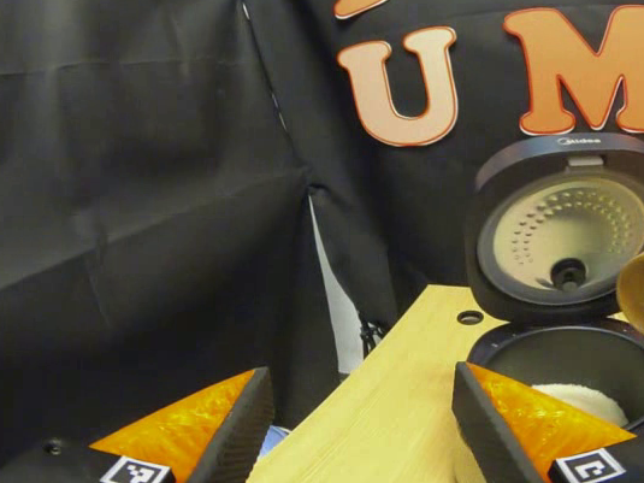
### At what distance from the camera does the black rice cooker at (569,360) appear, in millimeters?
roughly 409 mm

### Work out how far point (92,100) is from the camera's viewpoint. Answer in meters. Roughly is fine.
roughly 0.60 m

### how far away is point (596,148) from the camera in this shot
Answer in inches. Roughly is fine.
roughly 10 in

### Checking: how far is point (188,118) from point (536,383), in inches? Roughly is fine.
roughly 35 in

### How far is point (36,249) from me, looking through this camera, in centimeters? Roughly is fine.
roughly 51 cm

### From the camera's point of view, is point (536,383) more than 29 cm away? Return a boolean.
true

